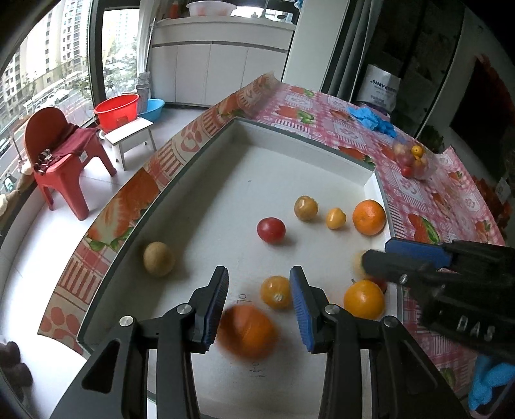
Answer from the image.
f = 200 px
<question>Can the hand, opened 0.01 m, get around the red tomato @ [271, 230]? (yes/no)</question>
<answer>No</answer>
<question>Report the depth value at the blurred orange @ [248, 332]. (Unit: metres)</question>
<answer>0.088 m</answer>
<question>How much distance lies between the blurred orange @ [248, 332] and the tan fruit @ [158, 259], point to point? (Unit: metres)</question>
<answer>0.077 m</answer>
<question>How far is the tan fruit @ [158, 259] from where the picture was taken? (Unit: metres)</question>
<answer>0.121 m</answer>
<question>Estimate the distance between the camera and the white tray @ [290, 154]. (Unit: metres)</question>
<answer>0.261 m</answer>
